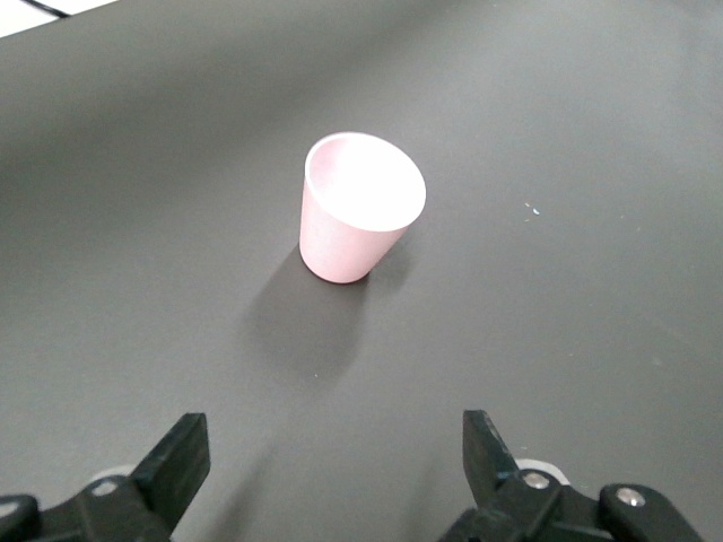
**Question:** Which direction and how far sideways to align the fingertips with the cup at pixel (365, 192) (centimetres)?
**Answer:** 1.0 cm right

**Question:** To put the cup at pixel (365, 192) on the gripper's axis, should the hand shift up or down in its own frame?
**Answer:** up

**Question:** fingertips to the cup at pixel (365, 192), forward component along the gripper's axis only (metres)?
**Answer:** 0.146 m

